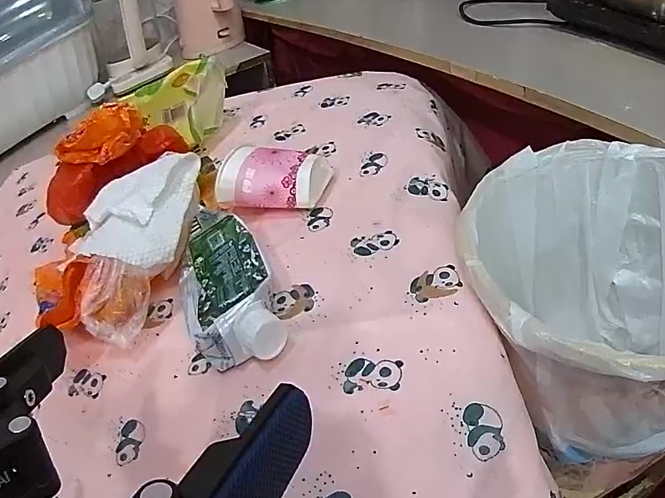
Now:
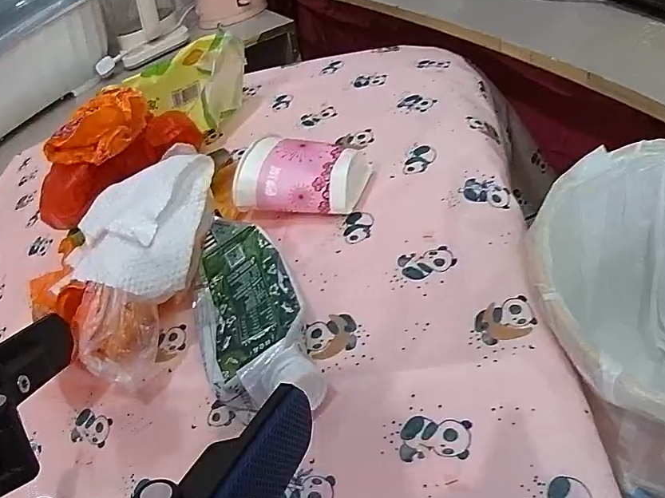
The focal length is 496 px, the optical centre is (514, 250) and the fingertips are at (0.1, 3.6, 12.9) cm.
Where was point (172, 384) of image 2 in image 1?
[159, 344]
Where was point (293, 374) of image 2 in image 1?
[259, 321]
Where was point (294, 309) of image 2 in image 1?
[263, 276]
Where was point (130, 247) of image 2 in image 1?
[129, 226]
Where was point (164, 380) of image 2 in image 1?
[152, 341]
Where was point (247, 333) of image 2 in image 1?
[223, 299]
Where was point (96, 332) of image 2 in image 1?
[96, 296]
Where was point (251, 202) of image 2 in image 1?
[230, 198]
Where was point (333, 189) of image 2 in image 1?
[298, 187]
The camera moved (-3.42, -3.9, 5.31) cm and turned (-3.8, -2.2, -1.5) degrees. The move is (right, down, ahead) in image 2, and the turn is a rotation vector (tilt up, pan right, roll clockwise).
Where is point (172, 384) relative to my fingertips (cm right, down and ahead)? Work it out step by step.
Same point in image 1: (159, 344)
Lens distortion: too large to triangulate
Estimated depth ≈ 23.5 cm
Right of the camera ≈ -20.3 cm
Down from the camera ≈ 7.9 cm
From the fingertips = (right, down, depth) − fingertips = (-20.3, 7.9, 23.5) − (0.1, 3.6, 12.9) = (-20.4, 4.3, 10.6) cm
Between the fingers? no
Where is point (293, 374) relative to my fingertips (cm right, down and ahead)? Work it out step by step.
Same point in image 1: (259, 321)
Lens distortion: large, but it mostly cancels out here
With the camera's turn undone = (259, 321) rotated by (3.8, 2.2, 1.5) degrees = (283, 280)
Shift in y = 280 − 374 = -94 px
Pixels from centre = 280 − 250 = 30 px
Depth = (focal length × move down − pixels from centre × move ahead) ÷ shift = (496 × (-3.9) − 30 × 5.31) ÷ (-94) = (-1934.4 − 159.3) ÷ (-94) = -2093.7 ÷ (-94) = 22.3 cm
Right of the camera ≈ -10.9 cm
Down from the camera ≈ 6.1 cm
From the fingertips = (right, down, depth) − fingertips = (-10.9, 6.1, 22.3) − (0.1, 3.6, 12.9) = (-11.0, 2.5, 9.4) cm
Between the fingers? no
